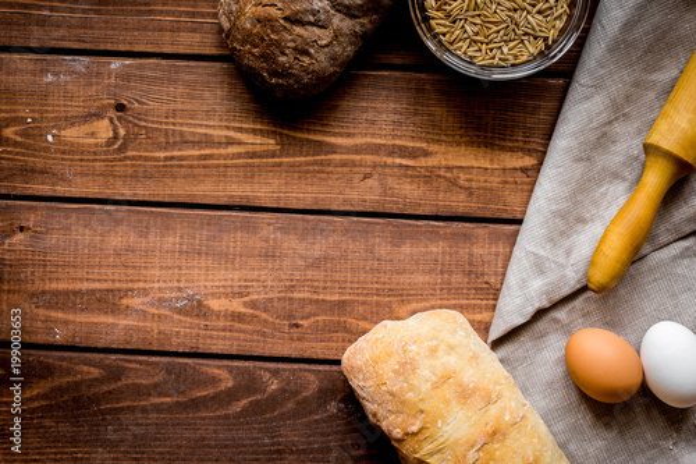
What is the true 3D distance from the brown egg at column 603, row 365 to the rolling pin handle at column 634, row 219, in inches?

3.9

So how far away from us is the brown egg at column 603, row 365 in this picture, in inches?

16.4

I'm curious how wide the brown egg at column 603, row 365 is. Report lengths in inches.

1.7

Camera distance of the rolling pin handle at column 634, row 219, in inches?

16.5

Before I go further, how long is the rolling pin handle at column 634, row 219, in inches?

4.1

